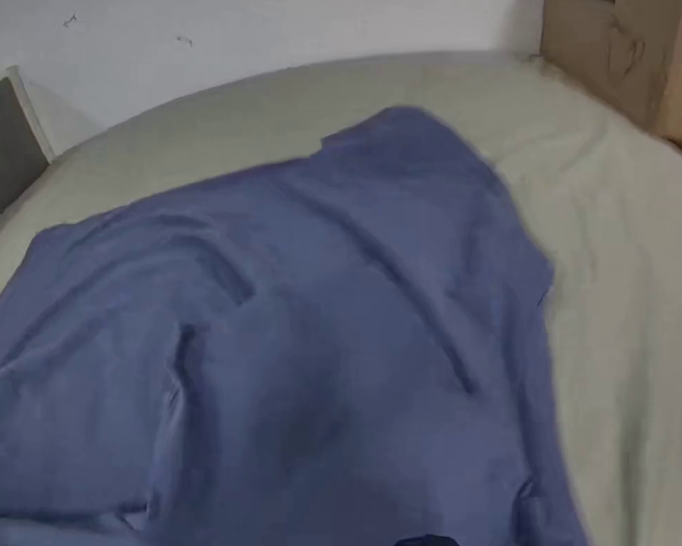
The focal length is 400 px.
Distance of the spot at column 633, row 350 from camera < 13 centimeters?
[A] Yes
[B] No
[B] No
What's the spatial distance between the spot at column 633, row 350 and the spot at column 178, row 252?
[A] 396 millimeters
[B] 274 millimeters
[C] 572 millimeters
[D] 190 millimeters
[A] 396 millimeters
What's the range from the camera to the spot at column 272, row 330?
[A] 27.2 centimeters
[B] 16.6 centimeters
[A] 27.2 centimeters
